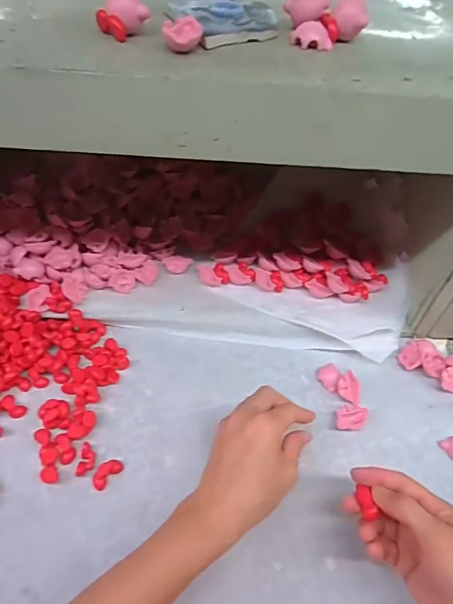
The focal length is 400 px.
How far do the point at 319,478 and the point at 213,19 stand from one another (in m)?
0.420

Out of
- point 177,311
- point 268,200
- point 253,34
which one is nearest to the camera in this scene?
point 253,34

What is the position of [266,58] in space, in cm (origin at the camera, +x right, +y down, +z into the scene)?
(3.0, -18.1, 29.5)

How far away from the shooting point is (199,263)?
0.530 meters

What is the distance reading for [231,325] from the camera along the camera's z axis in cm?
48.9

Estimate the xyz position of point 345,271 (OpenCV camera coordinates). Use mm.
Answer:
(159, -41, 527)

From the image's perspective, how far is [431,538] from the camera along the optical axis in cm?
28.4

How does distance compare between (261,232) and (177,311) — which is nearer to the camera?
(177,311)

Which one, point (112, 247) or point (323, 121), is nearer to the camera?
point (323, 121)

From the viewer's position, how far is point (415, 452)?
413mm

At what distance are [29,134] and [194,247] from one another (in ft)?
0.883

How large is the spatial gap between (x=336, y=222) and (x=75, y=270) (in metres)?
0.382

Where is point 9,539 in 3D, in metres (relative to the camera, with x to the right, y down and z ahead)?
(-0.192, 0.210, 0.350)

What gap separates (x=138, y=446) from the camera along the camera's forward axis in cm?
40.7

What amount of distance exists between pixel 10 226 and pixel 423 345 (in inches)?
20.88

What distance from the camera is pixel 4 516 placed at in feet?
1.181

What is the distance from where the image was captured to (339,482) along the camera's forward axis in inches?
15.02

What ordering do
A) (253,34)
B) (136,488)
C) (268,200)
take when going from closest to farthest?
(253,34)
(136,488)
(268,200)

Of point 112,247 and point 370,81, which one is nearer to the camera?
point 370,81

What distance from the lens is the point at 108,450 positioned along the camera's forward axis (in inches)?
15.76

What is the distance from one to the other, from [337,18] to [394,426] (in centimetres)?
39.1

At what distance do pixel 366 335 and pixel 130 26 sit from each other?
1.248 ft

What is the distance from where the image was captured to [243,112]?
11.30 inches
